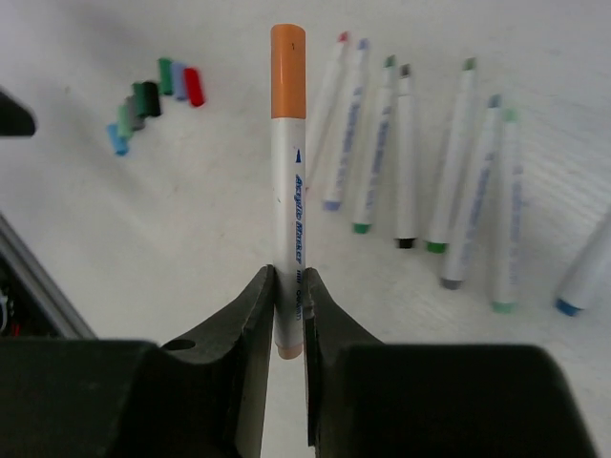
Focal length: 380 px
Check which of the orange-capped pen at <288, 191> and the uncapped pens at <406, 162> is farther from the camera. Format: JSON
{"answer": "uncapped pens"}

Need depth of the surface at <24, 22> from the camera. Give it in m. Format: JSON
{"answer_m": 0.442}

I'd like the distance from the camera to the surface at <54, 149>. Give it in m. Format: JSON
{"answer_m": 0.428}

